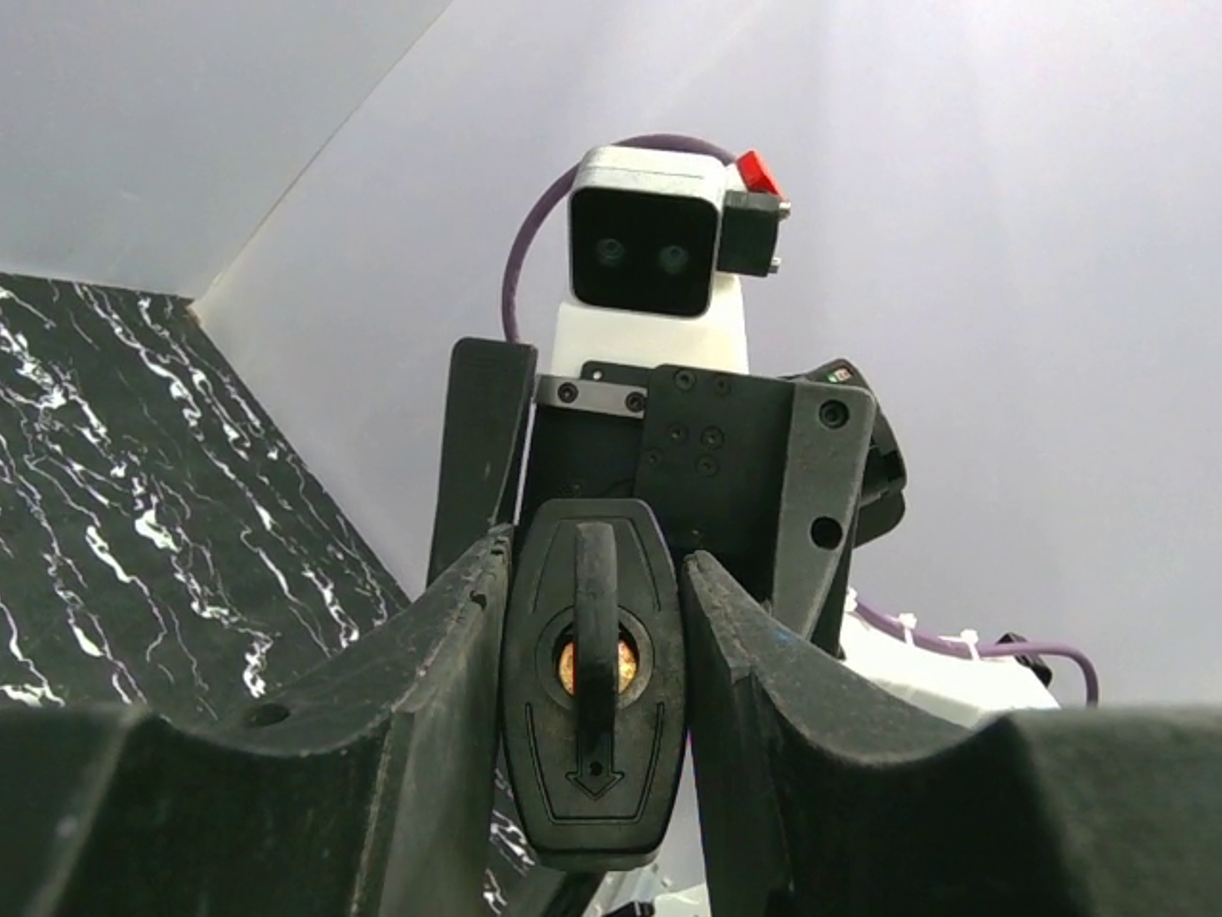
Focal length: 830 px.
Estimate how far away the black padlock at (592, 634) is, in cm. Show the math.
Physical size ≈ 5.5 cm
Edges: (592, 501), (592, 870)
Size in pixels = 870 − 501 = 369 px
Distance = focal length × physical size / size in pixels = 830 × 5.5 / 369 = 12.4 cm
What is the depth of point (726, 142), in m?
0.775
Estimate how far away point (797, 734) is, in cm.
6.7
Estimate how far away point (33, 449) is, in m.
0.621
